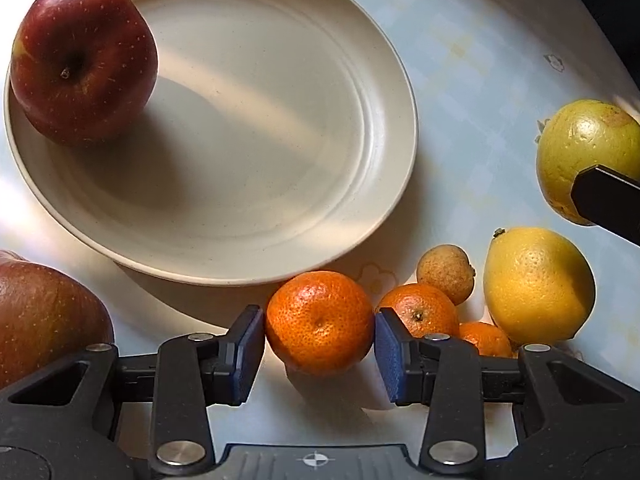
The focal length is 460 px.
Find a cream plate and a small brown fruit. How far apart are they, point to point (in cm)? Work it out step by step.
Cream plate: at (276, 136), depth ≈ 21.8 cm
Small brown fruit: at (444, 274), depth ≈ 19.9 cm
Difference in the image plane ≈ 9.9 cm
Depth difference = 21.8 - 19.9 = 1.9 cm
Straight-line distance = √(difference in the image plane² + depth difference²) = √(9.9² + 1.9²) = 10.1 cm
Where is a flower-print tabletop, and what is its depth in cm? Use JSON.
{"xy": [472, 36], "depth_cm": 31.9}
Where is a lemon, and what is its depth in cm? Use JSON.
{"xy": [540, 282], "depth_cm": 18.9}
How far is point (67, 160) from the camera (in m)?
0.172
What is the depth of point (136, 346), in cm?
16.2
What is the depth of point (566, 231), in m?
0.271
